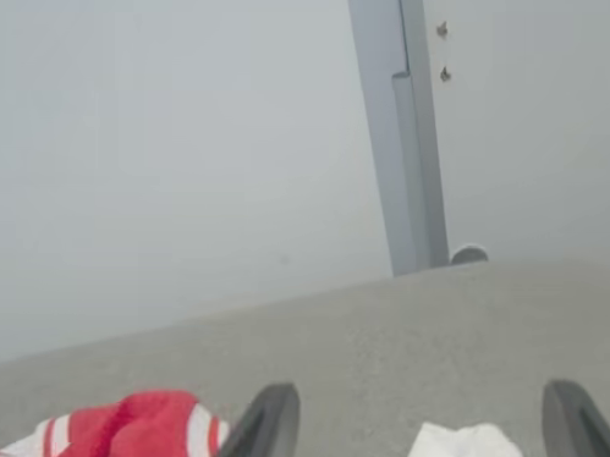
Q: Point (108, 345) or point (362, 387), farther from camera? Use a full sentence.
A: Of the two, point (108, 345) and point (362, 387), the farther is point (108, 345).
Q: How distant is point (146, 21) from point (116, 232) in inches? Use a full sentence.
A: Measured point to point, point (116, 232) and point (146, 21) are 6.9 inches apart.
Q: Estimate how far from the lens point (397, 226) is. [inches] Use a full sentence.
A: The z-distance from the camera to point (397, 226) is 24.2 inches.
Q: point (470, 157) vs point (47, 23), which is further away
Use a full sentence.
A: Of point (470, 157) and point (47, 23), the more distant from the viewpoint is point (470, 157).
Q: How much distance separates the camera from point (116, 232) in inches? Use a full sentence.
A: The depth of point (116, 232) is 21.7 inches.
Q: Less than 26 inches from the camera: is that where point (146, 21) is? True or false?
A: True.
